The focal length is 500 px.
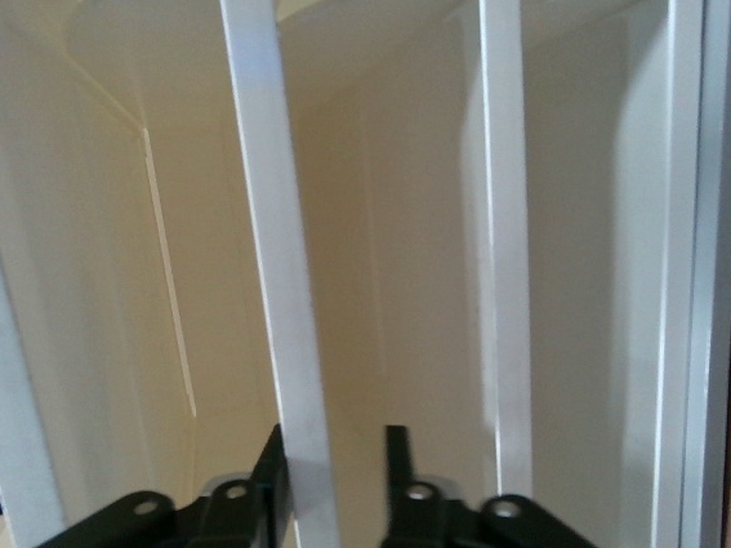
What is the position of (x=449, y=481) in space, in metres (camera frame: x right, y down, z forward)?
(0.036, 0.089, 0.212)

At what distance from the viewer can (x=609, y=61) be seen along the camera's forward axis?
0.182 m

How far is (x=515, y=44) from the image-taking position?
0.137 m

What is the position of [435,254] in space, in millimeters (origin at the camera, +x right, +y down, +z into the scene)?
(28, -8, 199)

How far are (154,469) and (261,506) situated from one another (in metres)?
0.150

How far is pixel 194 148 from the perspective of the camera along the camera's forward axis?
0.417 m

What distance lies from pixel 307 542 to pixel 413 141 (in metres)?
0.146

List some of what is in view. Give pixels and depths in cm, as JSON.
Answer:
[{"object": "drawer", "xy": [292, 393], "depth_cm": 13.0}]

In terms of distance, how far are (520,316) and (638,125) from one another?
0.086 m

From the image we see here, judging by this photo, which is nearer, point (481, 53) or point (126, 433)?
point (481, 53)

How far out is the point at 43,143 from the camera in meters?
0.151

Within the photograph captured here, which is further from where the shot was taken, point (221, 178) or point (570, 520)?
point (221, 178)

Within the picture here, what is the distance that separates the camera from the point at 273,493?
0.126m

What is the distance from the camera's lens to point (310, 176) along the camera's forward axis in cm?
36.6

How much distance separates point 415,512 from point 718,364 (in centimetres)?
13.4

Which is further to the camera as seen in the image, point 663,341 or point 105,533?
point 663,341

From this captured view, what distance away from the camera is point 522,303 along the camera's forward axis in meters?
0.151

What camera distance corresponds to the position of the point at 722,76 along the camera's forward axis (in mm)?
157
